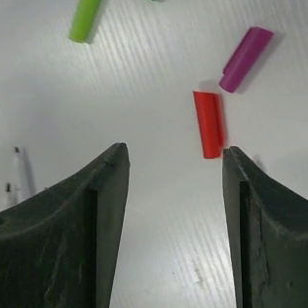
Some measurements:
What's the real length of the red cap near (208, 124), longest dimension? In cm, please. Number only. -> 4.0
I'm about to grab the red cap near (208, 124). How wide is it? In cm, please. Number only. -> 1.5
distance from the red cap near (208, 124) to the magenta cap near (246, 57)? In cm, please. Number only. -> 4.5
